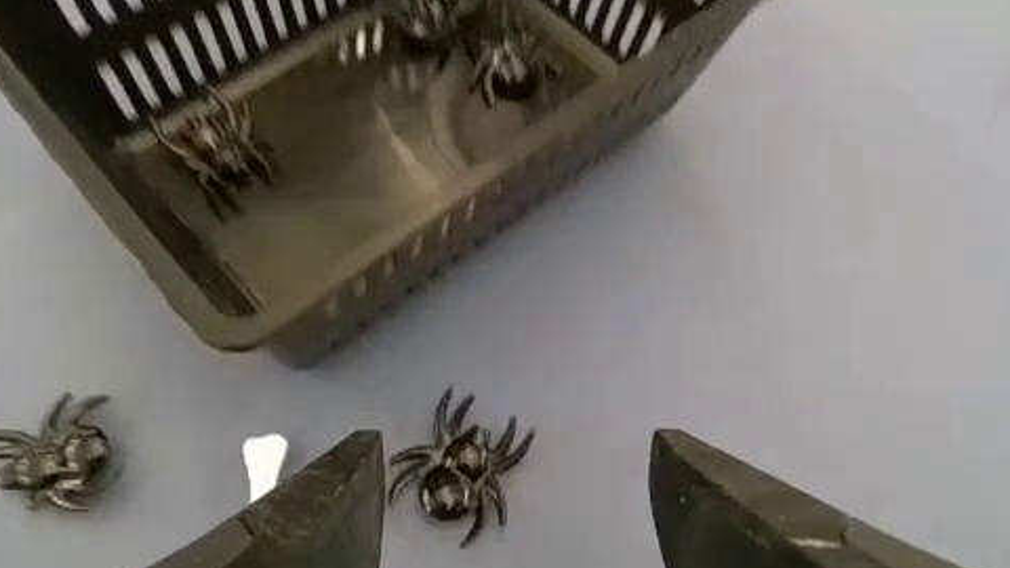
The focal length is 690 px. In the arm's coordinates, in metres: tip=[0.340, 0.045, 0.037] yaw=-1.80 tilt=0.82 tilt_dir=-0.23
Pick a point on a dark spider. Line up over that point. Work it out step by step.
Dark spider: at (217, 146)
Spot straight below the gripper: (502, 528)
Offset right in the image ~ -0.073 m
Offset up in the image ~ 0.097 m
Image right, in the arm's axes = (cos(yaw), sin(yaw)) = (cos(-1.80), sin(-1.80)) = (-0.227, -0.974)
Image up, in the arm's axes = (-sin(yaw), cos(yaw)) = (0.974, -0.227)
Move = offset right * image right + offset up * image up = -0.073 * (-0.227, -0.974) + 0.097 * (0.974, -0.227) = (0.111, 0.049) m
New position = tip + move = (0.340, 0.045) + (0.111, 0.049) = (0.451, 0.094) m
Length of the move = sqrt(0.111**2 + 0.049**2) = 0.121 m
Lined up before the move (within 0.02 m)? 0.121 >= 0.02, so no
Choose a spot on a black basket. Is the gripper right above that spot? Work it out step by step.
Black basket: at (419, 167)
Spot straight below the gripper: (502, 528)
Offset right in the image ~ -0.019 m
Offset up in the image ~ 0.096 m
Image right, in the arm's axes = (cos(yaw), sin(yaw)) = (cos(-1.80), sin(-1.80)) = (-0.227, -0.974)
Image up, in the arm's axes = (-sin(yaw), cos(yaw)) = (0.974, -0.227)
Move = offset right * image right + offset up * image up = -0.019 * (-0.227, -0.974) + 0.096 * (0.974, -0.227) = (0.098, -0.003) m
New position = tip + move = (0.340, 0.045) + (0.098, -0.003) = (0.438, 0.042) m
Length of the move = sqrt(0.098**2 + (-0.003)**2) = 0.098 m
Lined up (within 0.02 m)? 0.098 >= 0.02, so no
